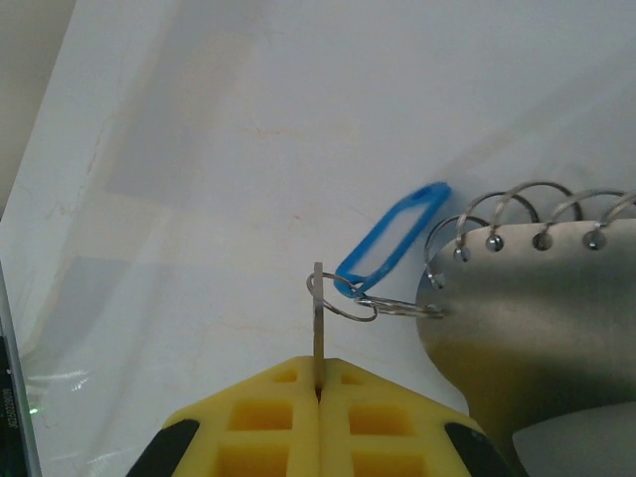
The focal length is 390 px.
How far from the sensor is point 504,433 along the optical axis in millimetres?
96

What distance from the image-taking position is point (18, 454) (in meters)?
0.307

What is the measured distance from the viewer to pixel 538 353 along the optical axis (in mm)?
92

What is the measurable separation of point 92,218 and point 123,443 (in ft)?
0.539

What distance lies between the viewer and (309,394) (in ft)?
0.240

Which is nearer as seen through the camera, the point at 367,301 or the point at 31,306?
the point at 367,301

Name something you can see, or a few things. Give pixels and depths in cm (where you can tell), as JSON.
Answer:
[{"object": "grey keyring", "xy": [537, 328]}, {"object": "small wire ring", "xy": [343, 301]}, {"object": "key", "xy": [319, 333]}, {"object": "thin pale metal strip", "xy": [318, 309]}, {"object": "white table", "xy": [199, 149], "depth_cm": 21.5}]

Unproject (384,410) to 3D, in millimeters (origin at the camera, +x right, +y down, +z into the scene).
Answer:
(13, 32, 71)

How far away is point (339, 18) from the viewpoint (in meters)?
0.162

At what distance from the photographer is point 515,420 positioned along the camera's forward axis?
0.095 meters

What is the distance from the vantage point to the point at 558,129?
0.341 feet

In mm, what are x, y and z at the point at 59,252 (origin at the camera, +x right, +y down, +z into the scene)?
(-220, 12, 332)

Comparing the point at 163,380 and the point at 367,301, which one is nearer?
the point at 367,301

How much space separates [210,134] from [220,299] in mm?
90

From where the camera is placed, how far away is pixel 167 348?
0.206m

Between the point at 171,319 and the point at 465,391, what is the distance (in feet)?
0.513

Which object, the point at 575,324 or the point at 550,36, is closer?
the point at 575,324

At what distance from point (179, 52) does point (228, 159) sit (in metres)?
0.103
